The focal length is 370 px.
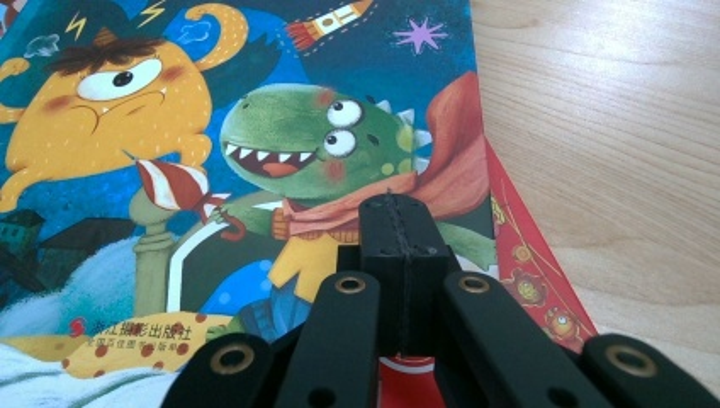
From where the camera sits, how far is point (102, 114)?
147 mm

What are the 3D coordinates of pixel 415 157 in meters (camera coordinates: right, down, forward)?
(0.019, -0.016, 0.127)

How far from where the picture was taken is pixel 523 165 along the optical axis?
0.508 ft

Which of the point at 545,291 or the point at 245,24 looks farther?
the point at 245,24

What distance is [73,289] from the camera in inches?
4.57

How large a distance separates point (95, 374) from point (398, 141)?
0.117 m

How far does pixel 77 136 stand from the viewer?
0.143 m

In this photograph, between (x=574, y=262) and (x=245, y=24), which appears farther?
(x=245, y=24)

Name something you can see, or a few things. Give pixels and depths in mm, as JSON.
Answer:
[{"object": "blue cover", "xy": [255, 84], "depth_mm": 147}, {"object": "red book", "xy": [525, 255], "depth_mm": 128}]

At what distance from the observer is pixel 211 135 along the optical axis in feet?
0.452

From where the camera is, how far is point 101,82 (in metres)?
0.155

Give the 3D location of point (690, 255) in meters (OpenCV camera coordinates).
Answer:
(0.120, 0.019, 0.133)

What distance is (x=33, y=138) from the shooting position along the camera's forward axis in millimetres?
145

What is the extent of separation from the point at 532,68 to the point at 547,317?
119 mm

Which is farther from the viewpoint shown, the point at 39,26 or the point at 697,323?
the point at 39,26

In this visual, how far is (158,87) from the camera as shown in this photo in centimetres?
15.1

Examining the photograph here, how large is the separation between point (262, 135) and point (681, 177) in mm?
165

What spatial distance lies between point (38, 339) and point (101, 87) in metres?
0.100
